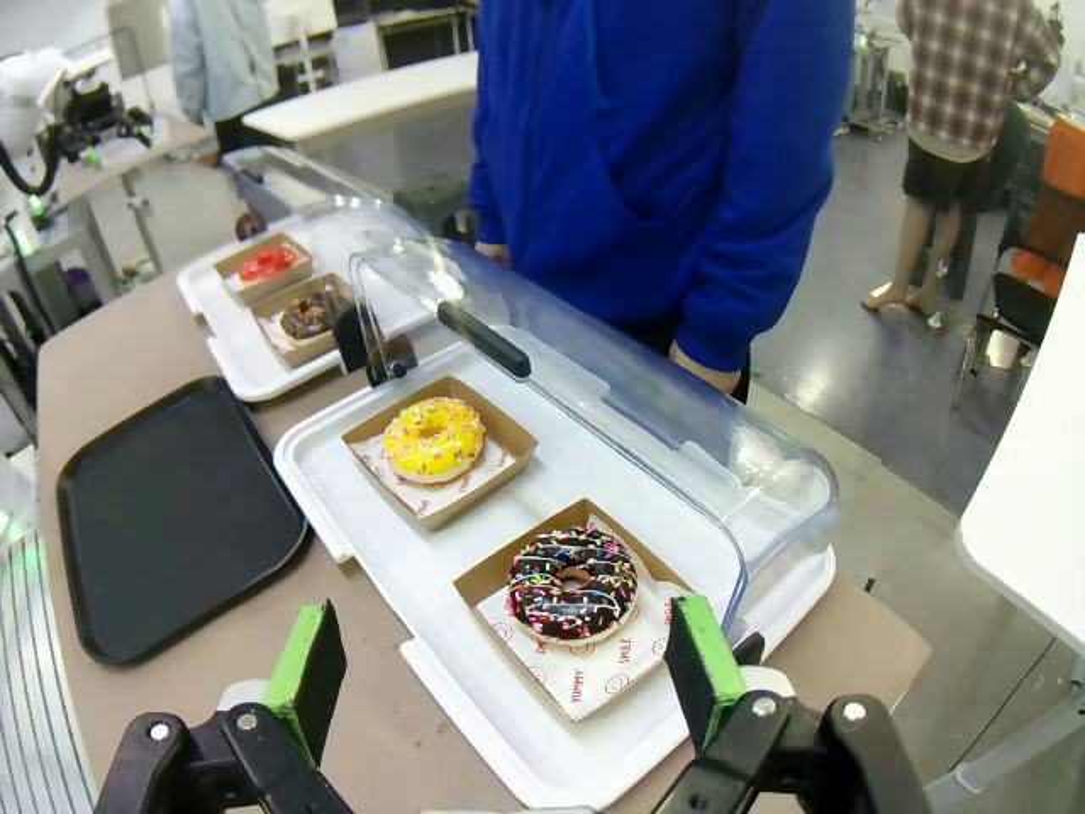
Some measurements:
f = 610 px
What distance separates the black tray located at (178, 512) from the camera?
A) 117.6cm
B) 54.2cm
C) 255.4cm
B) 54.2cm
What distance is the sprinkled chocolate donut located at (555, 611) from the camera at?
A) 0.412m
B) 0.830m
A) 0.412m
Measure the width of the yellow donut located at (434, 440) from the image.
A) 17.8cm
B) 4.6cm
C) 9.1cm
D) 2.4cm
C) 9.1cm
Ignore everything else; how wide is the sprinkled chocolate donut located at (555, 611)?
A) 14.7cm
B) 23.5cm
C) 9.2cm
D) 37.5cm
C) 9.2cm
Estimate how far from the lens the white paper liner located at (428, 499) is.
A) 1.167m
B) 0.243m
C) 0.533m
C) 0.533m
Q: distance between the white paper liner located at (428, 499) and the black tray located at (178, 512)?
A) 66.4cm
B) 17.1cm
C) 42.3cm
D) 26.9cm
D) 26.9cm
